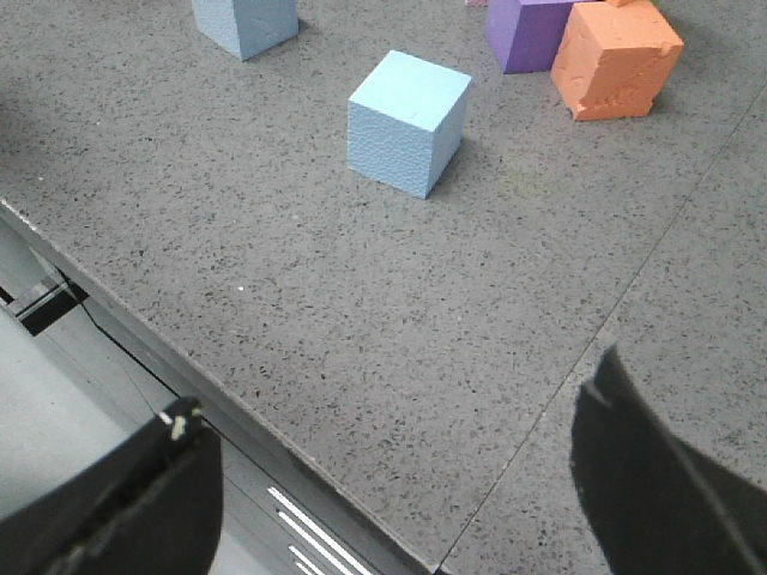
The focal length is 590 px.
Q: whats the distance to the purple cube at 523,29 from the gripper fingers
(Unit: centimetres)
A: 41.6
